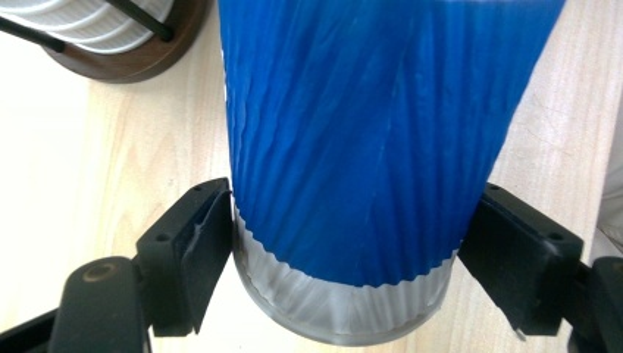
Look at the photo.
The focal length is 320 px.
Okay, the blue ribbed paper cup at (368, 133) versus the spot at (597, 156): which one's closer to the camera? Answer: the blue ribbed paper cup at (368, 133)
Okay, the spot at (491, 212) versus the spot at (207, 122): which one's closer to the camera? Answer: the spot at (491, 212)
Okay, the spot at (281, 111) versus the spot at (50, 172): which one's closer to the camera? Answer: the spot at (281, 111)
